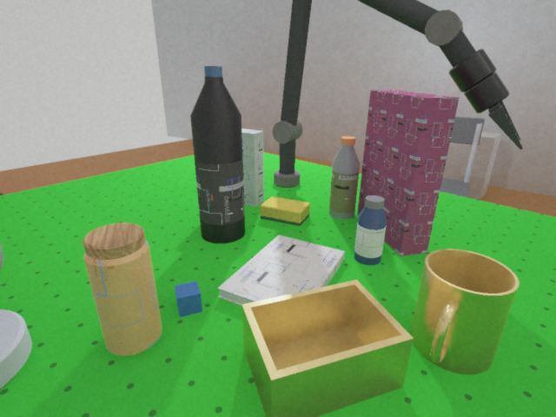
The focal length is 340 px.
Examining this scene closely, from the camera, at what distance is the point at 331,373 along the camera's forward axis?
306mm

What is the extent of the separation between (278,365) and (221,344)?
77mm

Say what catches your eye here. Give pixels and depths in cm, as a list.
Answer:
- bin (321, 335): 41.7 cm
- bottle (218, 161): 57.6 cm
- book (282, 271): 52.5 cm
- block (188, 299): 44.5 cm

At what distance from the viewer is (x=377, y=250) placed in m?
0.563

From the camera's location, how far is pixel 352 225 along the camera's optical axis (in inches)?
28.24

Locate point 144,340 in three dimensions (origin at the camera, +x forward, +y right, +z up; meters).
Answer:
(0.386, -0.153, -0.152)

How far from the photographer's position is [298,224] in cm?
71.0

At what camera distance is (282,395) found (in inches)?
11.63

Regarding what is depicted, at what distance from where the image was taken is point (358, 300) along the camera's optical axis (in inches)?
15.97

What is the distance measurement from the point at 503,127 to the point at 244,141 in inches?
19.89

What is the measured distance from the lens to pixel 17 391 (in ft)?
1.136

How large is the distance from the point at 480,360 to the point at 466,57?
53.1cm

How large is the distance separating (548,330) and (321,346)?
29.8 centimetres

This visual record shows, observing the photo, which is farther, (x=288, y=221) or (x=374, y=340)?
(x=288, y=221)

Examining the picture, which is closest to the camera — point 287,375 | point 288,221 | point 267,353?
point 287,375

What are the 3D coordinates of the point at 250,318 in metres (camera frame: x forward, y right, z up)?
(0.353, -0.029, -0.115)

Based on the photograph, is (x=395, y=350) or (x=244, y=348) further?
(x=244, y=348)

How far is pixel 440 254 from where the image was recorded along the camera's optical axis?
410mm
